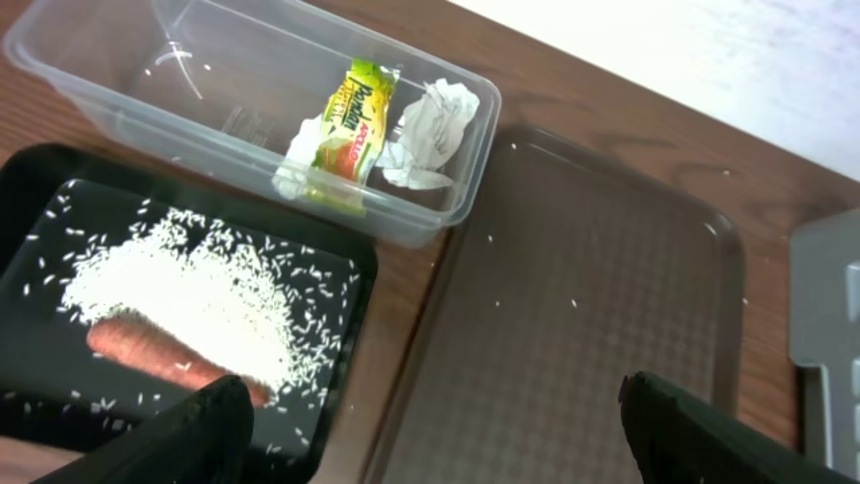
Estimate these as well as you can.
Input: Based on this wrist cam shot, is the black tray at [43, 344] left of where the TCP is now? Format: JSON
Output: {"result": true}
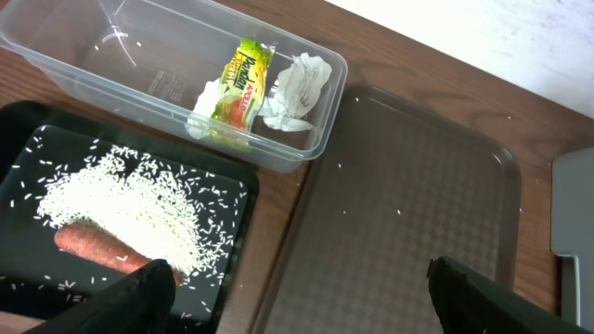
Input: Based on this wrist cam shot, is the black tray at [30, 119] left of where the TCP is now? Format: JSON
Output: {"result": true}
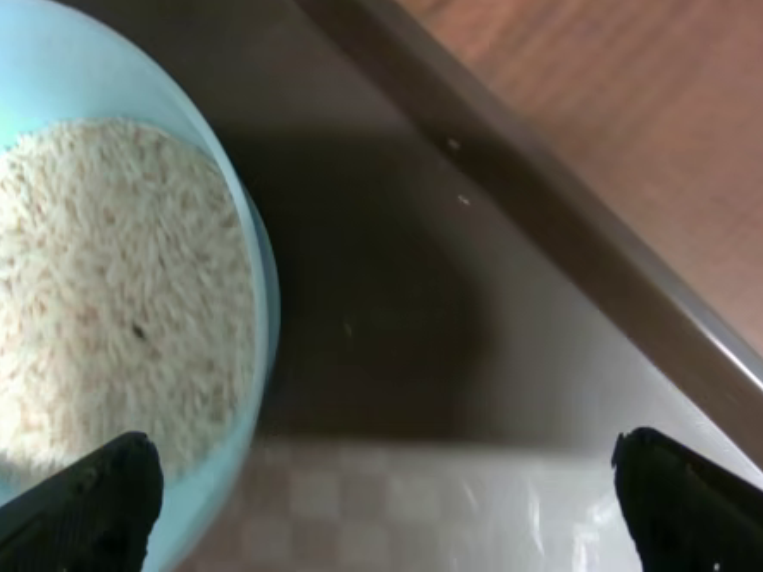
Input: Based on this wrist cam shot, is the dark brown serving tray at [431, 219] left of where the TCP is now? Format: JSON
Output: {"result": false}
